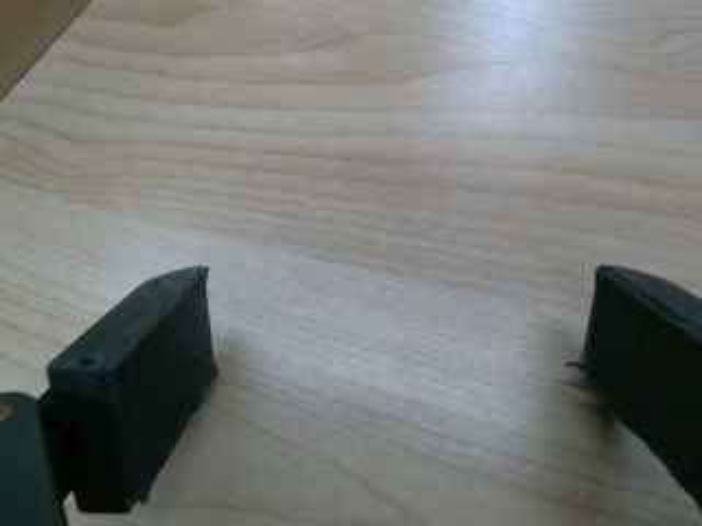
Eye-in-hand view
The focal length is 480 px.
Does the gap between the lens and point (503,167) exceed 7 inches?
nope

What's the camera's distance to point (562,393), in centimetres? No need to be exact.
10 centimetres

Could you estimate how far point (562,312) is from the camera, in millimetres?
107 millimetres

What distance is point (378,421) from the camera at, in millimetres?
97 millimetres

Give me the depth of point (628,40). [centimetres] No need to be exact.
15 centimetres

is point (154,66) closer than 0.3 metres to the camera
yep

